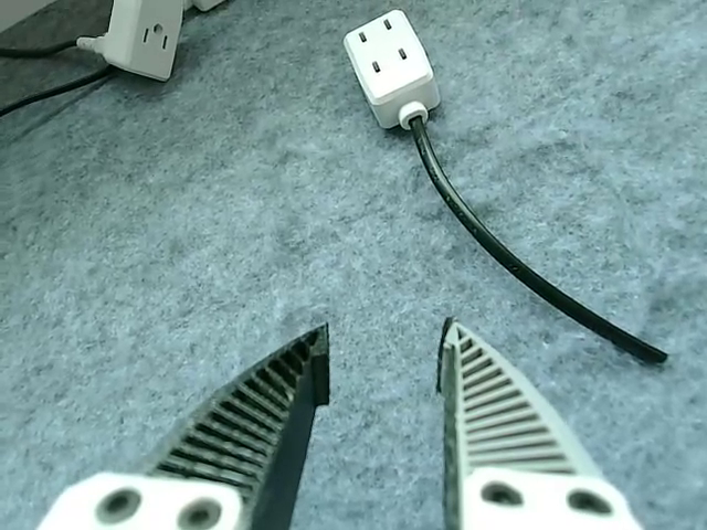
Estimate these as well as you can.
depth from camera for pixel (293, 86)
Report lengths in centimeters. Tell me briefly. From the lens, pixel (293, 86) is about 25.1 centimetres away.
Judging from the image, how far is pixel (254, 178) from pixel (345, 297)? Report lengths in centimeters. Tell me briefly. The distance separating pixel (254, 178) and pixel (345, 297) is roughly 7.7 centimetres.
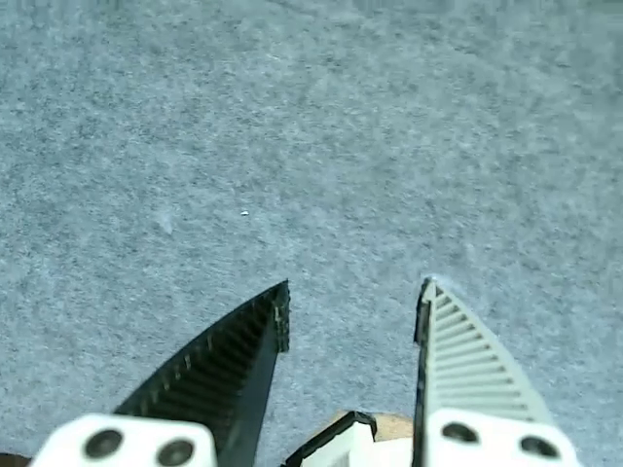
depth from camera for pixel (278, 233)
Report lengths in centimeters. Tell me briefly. From the lens, pixel (278, 233) is about 23.2 centimetres away.
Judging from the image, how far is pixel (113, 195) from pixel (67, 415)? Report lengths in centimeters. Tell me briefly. The distance separating pixel (113, 195) and pixel (67, 415) is roughly 15.3 centimetres.
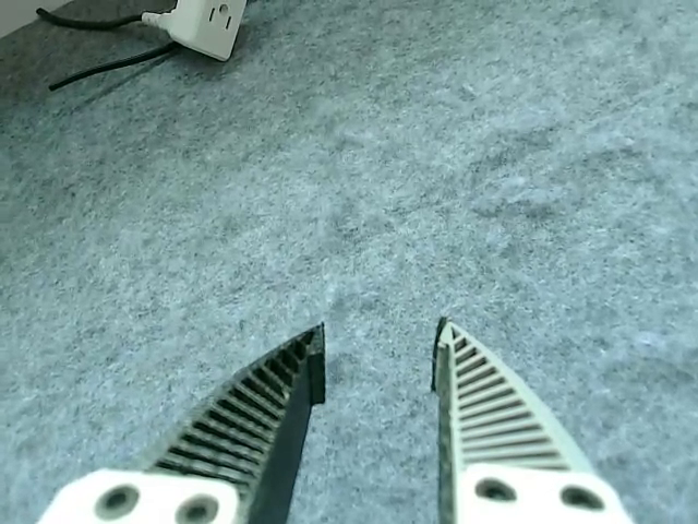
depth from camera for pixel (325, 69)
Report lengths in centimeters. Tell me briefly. From the lens, pixel (325, 69) is about 25.3 centimetres away.
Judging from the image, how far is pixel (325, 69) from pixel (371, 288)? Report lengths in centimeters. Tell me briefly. The distance separating pixel (325, 69) and pixel (371, 288) is roughly 12.7 centimetres.
